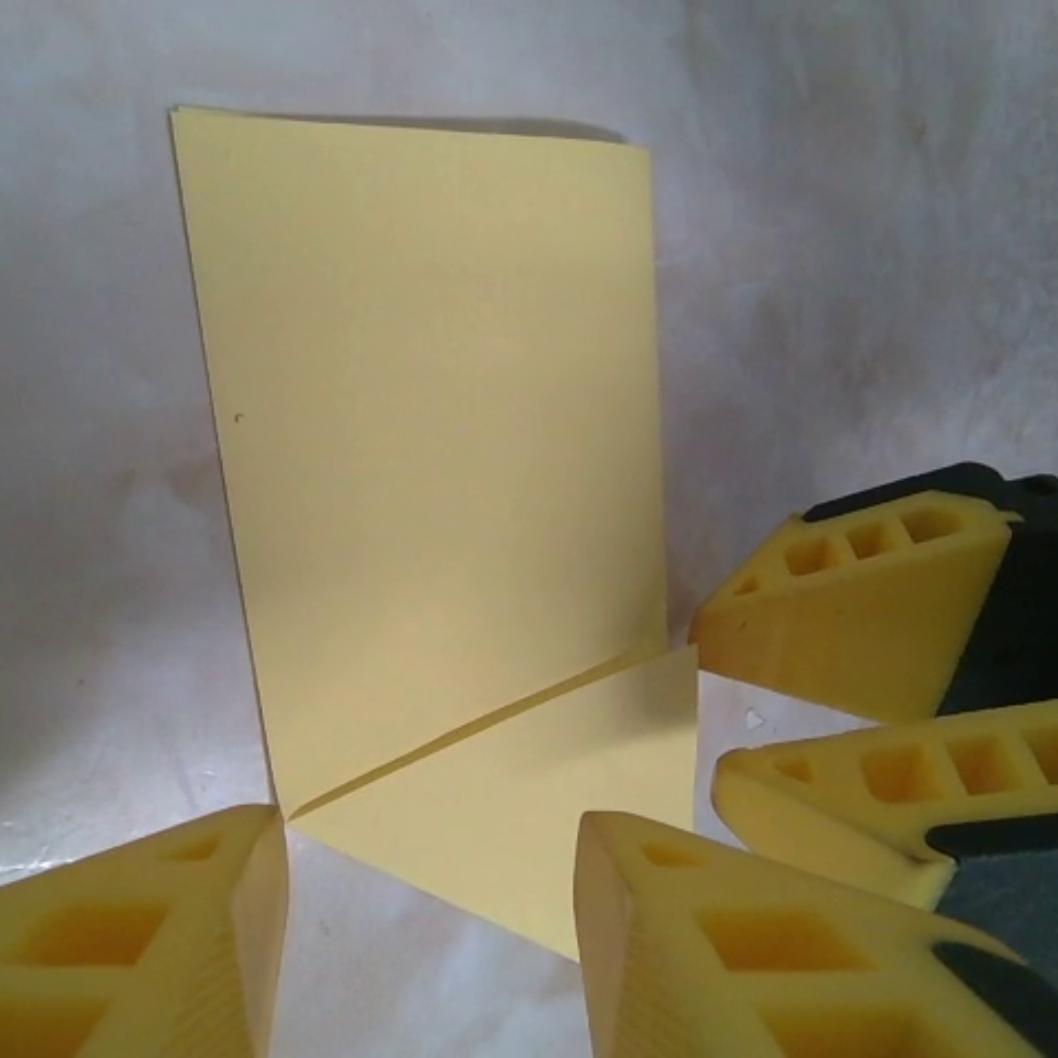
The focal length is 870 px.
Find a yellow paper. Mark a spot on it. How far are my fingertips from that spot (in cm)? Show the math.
Where the fingertips would meet: pixel (431, 852), depth: about 9.4 cm
Yellow paper: pixel (426, 303), depth: about 14.0 cm
Ahead = object depth - fingertip depth = 14.0 - 9.4 = 4.6 cm
Right of the fingertips: about 0.0 cm
Down from the fingertips: about -7.2 cm
Total distance = sqrt(ahead^2 + right^2 + down^2) = sqrt(4.6^2 + 0.0^2 + (-7.2)^2) = 8.5 cm
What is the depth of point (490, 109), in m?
0.146
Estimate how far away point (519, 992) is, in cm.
17.2
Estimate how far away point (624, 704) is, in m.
0.188
